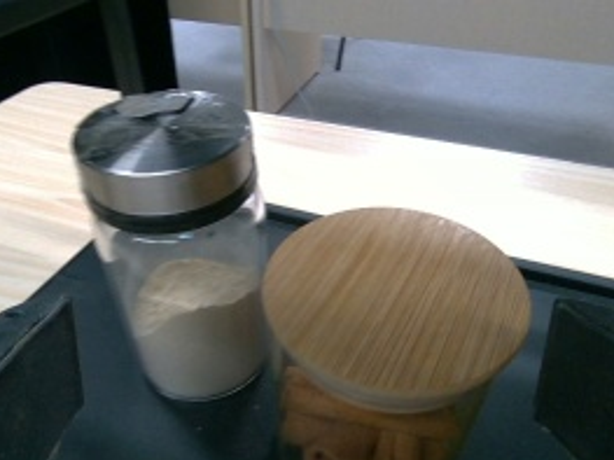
1. How much distance separates the camera from the brushed-metal lid @ (169, 162)? Answer in a sentence.
Looking through the camera, the brushed-metal lid @ (169, 162) is about 15 cm away.
2. If I'm looking through this camera, how far away is the flat bamboo lid @ (388, 351)? Answer in a sentence.
Along the camera's viewing axis, the flat bamboo lid @ (388, 351) is 14 cm out.
3. Confirm or deny: the brushed-metal lid @ (169, 162) is wider than 2 cm.
yes
4. Can you estimate how far the flat bamboo lid @ (388, 351) is from the brushed-metal lid @ (169, 162)? Answer in a sentence.
The brushed-metal lid @ (169, 162) and the flat bamboo lid @ (388, 351) are 8 cm apart.
